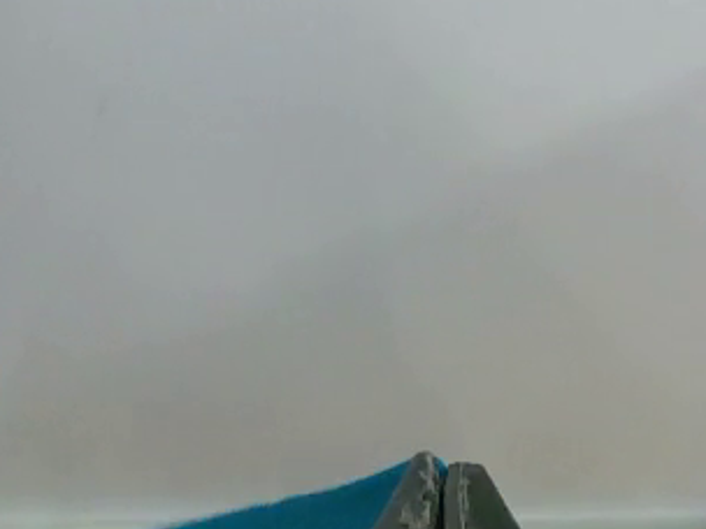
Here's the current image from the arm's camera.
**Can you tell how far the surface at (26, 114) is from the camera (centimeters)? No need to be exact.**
The distance from the camera to the surface at (26, 114) is 53 centimeters.

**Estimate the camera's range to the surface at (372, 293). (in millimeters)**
The estimated depth of the surface at (372, 293) from the camera is 653 millimeters.

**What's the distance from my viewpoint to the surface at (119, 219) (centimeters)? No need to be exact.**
The surface at (119, 219) sits 58 centimeters from the camera.

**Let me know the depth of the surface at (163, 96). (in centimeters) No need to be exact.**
From the lens, the surface at (163, 96) is about 53 centimeters away.

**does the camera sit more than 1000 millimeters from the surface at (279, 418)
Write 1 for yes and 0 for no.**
0

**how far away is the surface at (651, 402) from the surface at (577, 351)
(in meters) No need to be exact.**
In the real scene, the surface at (577, 351) and the surface at (651, 402) are separated by 0.12 meters, point to point.

